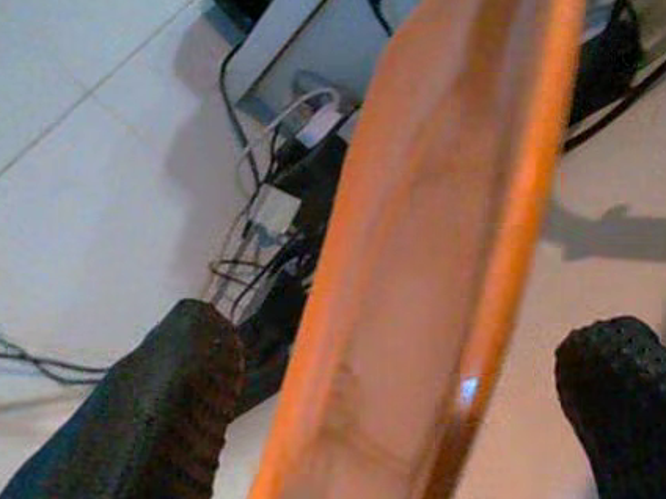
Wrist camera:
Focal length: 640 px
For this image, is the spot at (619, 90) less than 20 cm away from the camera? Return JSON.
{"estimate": false}
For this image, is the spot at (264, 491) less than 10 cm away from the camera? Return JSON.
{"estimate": false}
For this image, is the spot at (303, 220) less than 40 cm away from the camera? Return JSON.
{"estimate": false}
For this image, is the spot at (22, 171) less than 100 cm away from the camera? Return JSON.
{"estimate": true}
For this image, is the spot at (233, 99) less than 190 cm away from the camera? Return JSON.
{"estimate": true}
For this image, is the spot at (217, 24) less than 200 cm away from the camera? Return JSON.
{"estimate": true}
